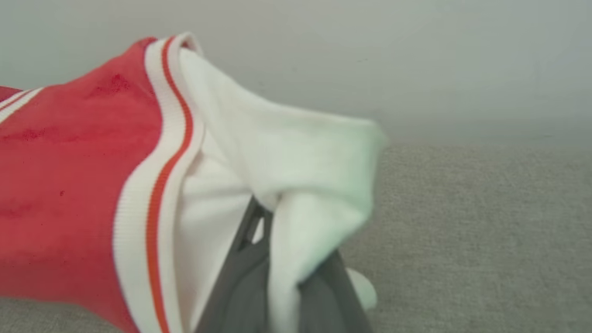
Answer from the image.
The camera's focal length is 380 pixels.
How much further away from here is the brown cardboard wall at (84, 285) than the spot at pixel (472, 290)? The camera can't see the brown cardboard wall from here.
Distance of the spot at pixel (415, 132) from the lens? 45.0 cm
